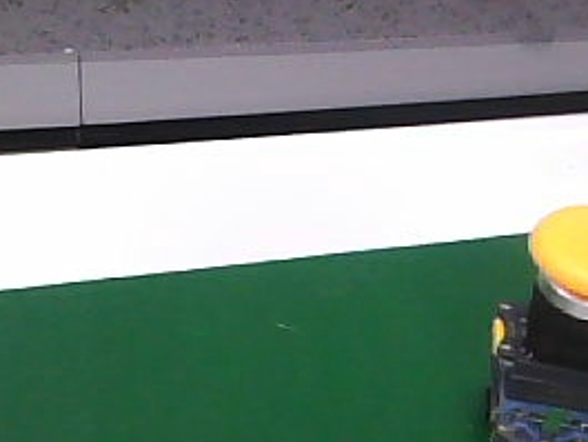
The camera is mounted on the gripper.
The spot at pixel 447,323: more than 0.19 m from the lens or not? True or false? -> True
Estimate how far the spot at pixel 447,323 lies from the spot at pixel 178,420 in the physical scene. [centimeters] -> 10.5 cm
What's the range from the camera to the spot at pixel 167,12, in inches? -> 20.7 in
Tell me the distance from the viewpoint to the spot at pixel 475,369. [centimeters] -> 36.7 cm
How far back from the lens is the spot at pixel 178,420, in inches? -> 13.2 in
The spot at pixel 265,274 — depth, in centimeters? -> 39.5 cm
